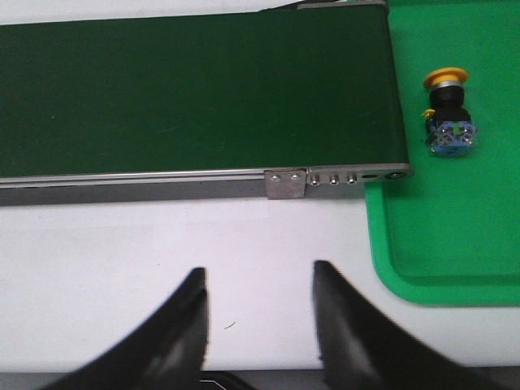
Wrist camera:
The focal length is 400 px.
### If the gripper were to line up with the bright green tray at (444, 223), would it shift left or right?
Right.

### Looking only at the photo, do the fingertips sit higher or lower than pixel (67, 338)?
Higher.

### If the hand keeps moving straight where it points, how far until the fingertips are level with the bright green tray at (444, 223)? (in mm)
Around 218 millimetres.

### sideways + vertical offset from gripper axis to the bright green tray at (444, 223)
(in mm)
Right 157 millimetres; down 82 millimetres.

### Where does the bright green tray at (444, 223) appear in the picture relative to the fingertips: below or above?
Above.

